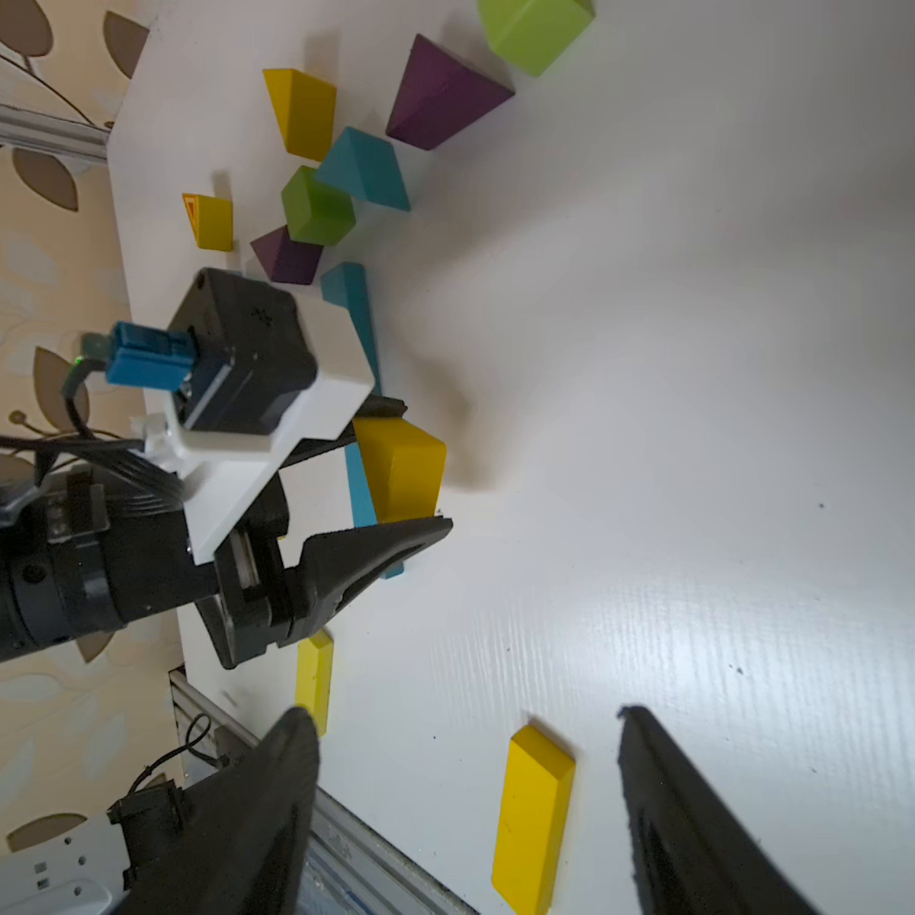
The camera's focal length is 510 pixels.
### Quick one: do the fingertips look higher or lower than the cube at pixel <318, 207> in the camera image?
lower

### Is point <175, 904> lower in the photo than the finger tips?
yes

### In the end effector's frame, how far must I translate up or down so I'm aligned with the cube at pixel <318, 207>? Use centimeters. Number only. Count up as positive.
7.2

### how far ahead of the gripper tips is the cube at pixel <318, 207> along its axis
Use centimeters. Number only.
25.8

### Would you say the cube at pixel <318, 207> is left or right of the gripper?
left

